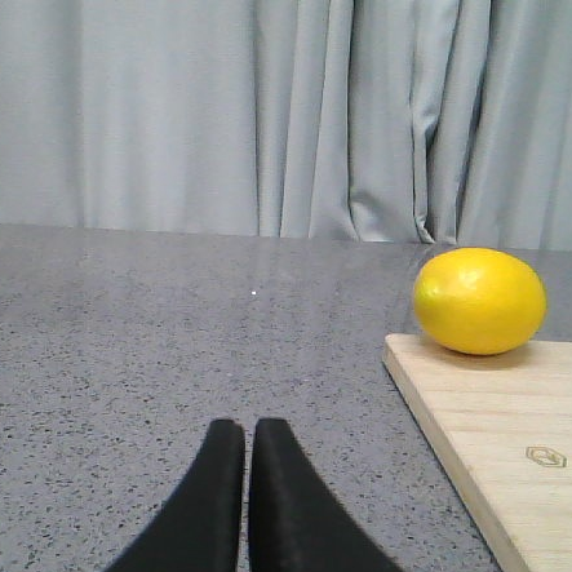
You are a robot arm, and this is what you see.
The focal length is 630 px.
1. Does the lemon lie within pixel columns 0 to width / 2?
no
2. To look directly at the lemon, should a person facing the camera head-on turn left or right?
left
